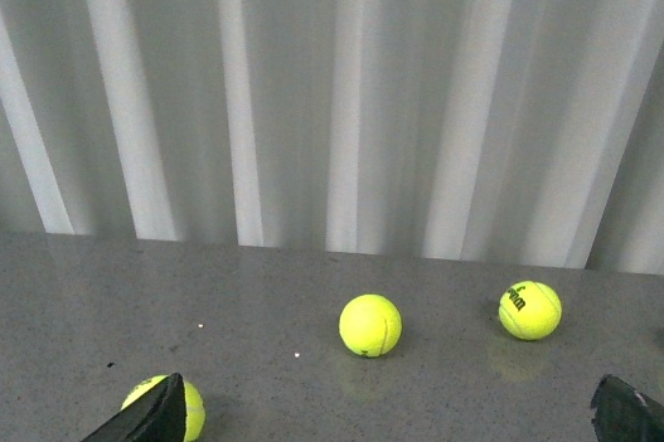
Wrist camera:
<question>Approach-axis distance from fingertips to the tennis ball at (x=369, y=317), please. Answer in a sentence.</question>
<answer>The tennis ball at (x=369, y=317) is 36.1 centimeters ahead.</answer>
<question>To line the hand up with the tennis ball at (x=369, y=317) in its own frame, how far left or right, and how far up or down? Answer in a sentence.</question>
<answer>The gripper should go 2.3 centimeters to the right and 21.7 centimeters down.</answer>
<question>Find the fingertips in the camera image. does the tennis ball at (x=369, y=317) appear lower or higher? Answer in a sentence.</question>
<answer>The tennis ball at (x=369, y=317) is higher in the camera image.</answer>
